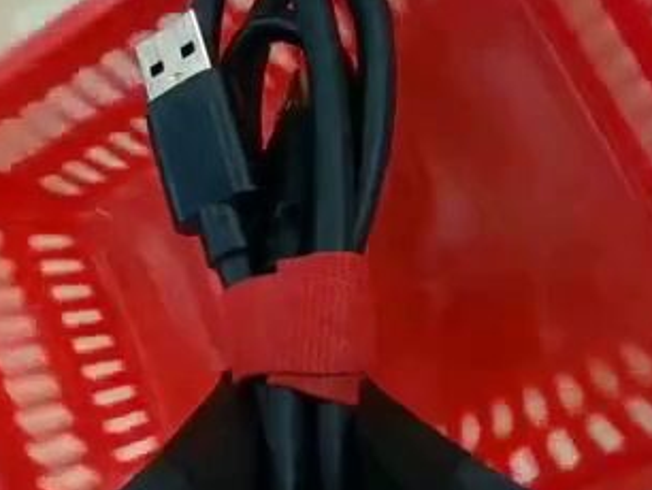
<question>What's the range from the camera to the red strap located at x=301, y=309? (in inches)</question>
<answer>About 3.5 in.</answer>
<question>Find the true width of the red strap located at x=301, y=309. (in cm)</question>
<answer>About 2.0 cm, judging by the image.</answer>
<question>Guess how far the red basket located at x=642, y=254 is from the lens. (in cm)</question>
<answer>About 15.1 cm.</answer>
